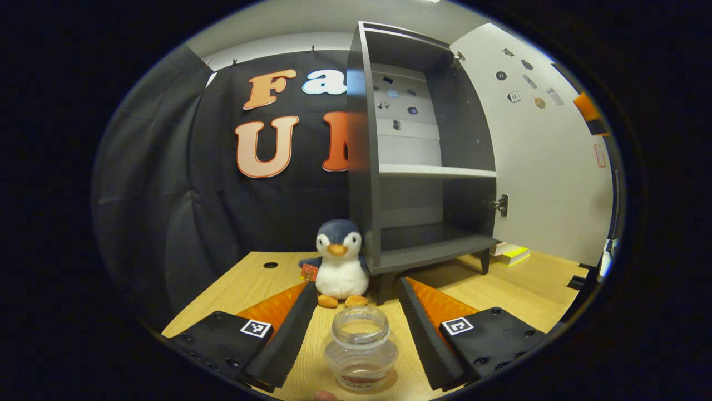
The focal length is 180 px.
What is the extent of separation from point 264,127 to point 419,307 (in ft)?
2.878

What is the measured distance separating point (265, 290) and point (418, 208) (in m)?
0.572

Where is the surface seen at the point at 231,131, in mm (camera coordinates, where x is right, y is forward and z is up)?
(-607, 653, 401)

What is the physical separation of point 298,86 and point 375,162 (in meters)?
0.779

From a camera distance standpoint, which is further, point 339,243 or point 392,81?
point 392,81

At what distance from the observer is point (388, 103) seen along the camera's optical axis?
0.592 metres

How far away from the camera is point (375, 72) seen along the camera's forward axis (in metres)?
0.573

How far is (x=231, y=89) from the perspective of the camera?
2.003ft

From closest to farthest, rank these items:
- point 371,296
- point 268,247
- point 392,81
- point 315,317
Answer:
1. point 315,317
2. point 371,296
3. point 392,81
4. point 268,247

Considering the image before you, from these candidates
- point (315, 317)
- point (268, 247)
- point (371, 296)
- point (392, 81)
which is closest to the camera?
point (315, 317)

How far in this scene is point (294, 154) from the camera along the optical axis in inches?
27.63

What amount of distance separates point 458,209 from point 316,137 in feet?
2.115

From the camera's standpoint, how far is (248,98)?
2.105 feet

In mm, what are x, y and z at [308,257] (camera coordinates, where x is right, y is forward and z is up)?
(-185, 674, -248)

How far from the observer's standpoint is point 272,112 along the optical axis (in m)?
0.675

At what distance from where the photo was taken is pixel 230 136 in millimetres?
656

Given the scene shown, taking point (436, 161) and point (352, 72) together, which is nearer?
point (352, 72)

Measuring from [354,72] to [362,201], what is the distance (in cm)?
42.0

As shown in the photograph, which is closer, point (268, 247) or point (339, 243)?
point (339, 243)

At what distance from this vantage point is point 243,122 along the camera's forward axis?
65.6 centimetres

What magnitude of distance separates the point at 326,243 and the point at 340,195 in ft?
1.315

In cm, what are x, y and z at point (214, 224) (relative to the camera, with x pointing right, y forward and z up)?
(-67.7, 66.0, -11.6)

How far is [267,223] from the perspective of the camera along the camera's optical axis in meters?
0.715
